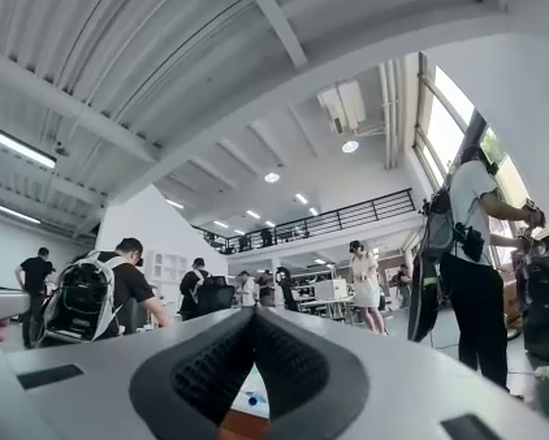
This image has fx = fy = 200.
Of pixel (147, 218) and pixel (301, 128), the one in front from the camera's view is pixel (147, 218).
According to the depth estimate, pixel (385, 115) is 15.6 ft from the camera.
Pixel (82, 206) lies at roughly 10.5 ft from the camera.
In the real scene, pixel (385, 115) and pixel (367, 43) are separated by 15.0 ft, point to point.
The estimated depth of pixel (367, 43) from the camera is 3.8 ft.
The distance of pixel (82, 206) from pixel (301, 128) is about 22.4 ft.
